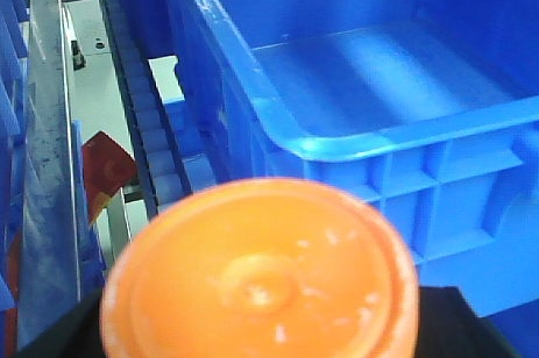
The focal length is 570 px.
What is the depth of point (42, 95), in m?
0.555
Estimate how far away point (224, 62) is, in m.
0.305
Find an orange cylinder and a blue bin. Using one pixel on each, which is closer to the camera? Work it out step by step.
Orange cylinder: pixel (259, 305), depth ≈ 8.4 cm
Blue bin: pixel (373, 141), depth ≈ 22.3 cm
Comparison: 8.4 < 22.3
Closer to the camera: orange cylinder
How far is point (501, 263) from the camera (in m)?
0.310
